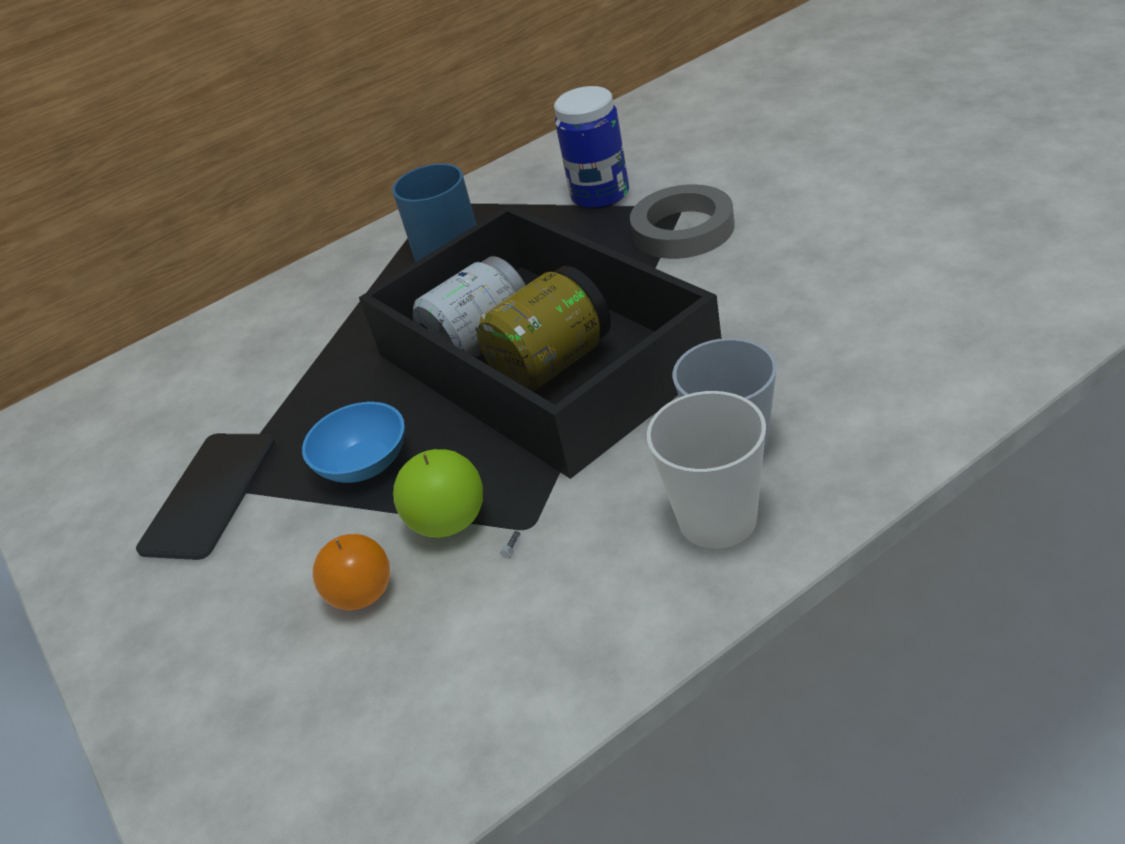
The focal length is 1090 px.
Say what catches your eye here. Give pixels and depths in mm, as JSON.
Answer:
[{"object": "phone", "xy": [205, 497], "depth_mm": 1007}, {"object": "mug", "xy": [435, 212], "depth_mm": 1194}]

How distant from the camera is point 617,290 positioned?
1086 mm

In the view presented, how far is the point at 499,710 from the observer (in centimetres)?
78.4

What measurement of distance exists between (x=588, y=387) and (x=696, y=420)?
10.4 cm

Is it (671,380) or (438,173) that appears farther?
(438,173)

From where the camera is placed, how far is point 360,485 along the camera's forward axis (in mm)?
992

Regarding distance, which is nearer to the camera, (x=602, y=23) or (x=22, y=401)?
(x=22, y=401)

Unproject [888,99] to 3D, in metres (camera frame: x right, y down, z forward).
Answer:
(0.403, -0.399, 1.348)

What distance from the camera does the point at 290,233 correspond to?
4.957 feet

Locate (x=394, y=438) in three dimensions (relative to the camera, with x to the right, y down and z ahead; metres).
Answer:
(-0.157, 0.015, 1.016)

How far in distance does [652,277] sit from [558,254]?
0.146 metres

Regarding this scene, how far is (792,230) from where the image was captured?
1173mm

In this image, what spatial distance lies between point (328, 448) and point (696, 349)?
35.9 cm

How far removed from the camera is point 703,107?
4.674ft

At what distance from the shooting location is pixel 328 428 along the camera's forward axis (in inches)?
40.38

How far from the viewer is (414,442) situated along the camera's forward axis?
3.358ft

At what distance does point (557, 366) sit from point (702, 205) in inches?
12.89

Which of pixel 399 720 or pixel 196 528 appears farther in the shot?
pixel 196 528
